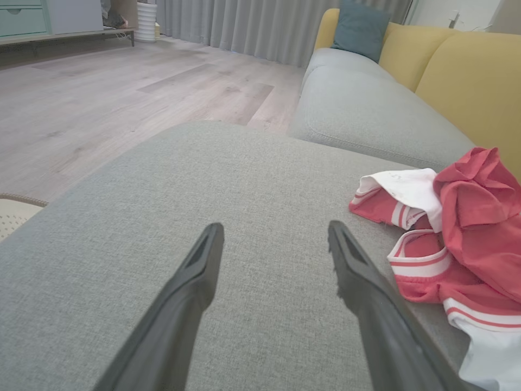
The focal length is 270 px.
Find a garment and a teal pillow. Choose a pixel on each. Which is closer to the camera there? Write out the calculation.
Garment: at (485, 267), depth ≈ 22.2 cm
Teal pillow: at (362, 22), depth ≈ 228.5 cm
Comparison: 22.2 < 228.5
Closer to the camera: garment
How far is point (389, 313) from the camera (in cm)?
6.5
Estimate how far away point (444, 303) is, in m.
0.203
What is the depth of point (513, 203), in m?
0.268
